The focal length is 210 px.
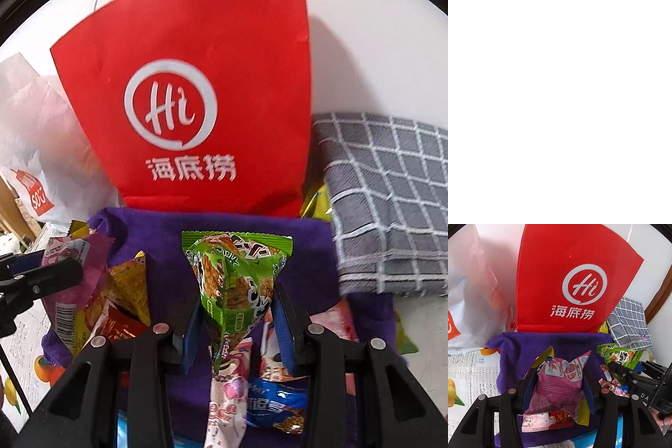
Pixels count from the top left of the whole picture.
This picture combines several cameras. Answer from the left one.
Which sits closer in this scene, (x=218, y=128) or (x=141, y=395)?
(x=141, y=395)

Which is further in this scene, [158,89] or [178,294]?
[178,294]

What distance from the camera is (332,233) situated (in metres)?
0.18

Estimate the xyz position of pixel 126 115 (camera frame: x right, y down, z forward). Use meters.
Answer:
(-0.089, -0.099, 0.160)

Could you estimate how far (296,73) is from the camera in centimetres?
11.3

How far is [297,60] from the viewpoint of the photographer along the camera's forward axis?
0.342 ft

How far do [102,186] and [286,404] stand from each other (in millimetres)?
322

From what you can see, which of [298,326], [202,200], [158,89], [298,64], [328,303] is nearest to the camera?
[298,326]

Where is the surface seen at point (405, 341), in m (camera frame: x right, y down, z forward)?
(0.176, 0.114, 0.124)

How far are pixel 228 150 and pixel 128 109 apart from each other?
9.9 centimetres

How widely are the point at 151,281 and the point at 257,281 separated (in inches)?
6.42

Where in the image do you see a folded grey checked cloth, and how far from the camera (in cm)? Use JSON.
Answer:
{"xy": [406, 200], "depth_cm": 16.0}

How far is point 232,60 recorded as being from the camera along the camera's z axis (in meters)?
0.11

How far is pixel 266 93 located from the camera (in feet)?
0.42

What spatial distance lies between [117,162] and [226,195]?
13.0 centimetres

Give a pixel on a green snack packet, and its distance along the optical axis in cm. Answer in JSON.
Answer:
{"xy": [234, 276], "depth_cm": 9.0}

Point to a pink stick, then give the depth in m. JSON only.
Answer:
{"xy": [225, 407], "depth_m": 0.096}

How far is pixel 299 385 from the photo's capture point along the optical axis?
0.363ft

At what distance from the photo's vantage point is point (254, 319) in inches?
3.83

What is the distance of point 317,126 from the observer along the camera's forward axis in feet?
0.75
